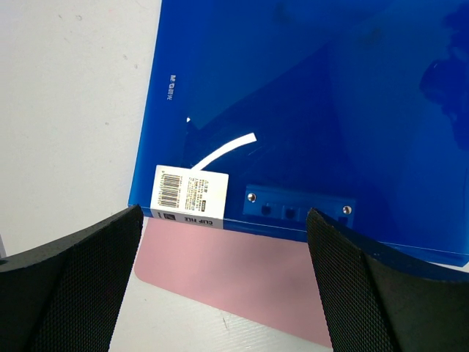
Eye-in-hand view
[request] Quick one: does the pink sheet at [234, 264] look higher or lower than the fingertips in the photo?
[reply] Lower.
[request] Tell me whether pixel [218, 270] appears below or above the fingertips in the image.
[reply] Below.
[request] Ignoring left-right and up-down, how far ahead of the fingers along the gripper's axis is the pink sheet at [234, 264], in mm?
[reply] 31 millimeters.
